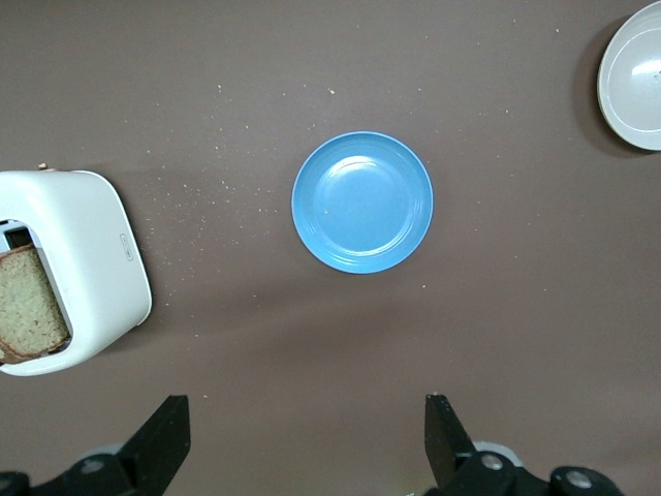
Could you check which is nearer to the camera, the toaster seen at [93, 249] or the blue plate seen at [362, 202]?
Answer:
The toaster is in front.
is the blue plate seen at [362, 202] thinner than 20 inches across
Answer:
yes
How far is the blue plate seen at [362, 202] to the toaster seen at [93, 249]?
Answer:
35 centimeters or so.
